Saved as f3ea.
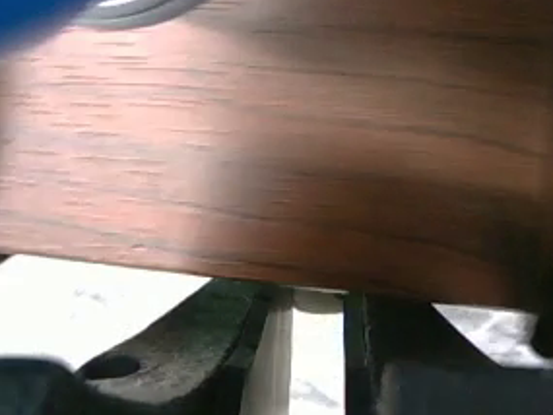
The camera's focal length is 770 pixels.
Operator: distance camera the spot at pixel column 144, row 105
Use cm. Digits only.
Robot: 8.5
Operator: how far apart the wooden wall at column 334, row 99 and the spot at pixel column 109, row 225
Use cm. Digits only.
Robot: 3.2
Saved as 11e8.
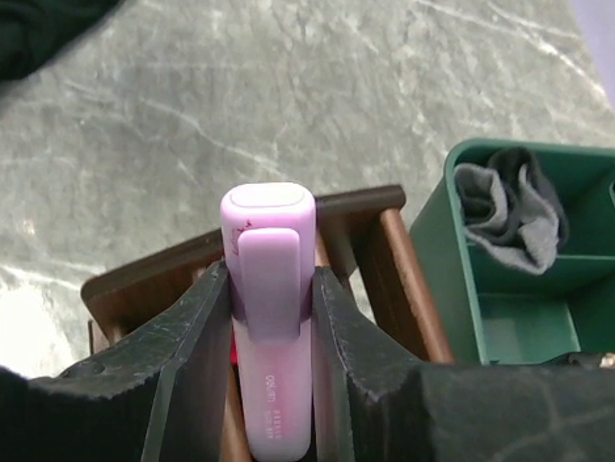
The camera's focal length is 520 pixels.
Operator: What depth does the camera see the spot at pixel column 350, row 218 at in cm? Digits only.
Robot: 20.3
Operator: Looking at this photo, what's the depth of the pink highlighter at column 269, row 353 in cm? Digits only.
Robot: 14.8
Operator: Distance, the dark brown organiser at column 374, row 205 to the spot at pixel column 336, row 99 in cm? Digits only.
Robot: 21.8
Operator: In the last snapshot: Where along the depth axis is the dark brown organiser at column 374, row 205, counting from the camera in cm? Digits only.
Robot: 20.1
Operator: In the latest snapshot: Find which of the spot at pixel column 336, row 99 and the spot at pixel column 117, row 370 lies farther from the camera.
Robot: spot at pixel column 336, row 99
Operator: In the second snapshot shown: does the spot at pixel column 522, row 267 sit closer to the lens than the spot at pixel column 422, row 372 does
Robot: No
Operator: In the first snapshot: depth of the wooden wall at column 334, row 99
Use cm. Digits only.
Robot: 8.0
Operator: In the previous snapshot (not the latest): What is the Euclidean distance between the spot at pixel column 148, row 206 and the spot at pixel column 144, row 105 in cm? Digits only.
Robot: 1.2
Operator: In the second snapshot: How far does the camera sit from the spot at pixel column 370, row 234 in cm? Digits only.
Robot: 21.6
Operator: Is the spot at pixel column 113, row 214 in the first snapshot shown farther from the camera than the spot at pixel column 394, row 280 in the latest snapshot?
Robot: No
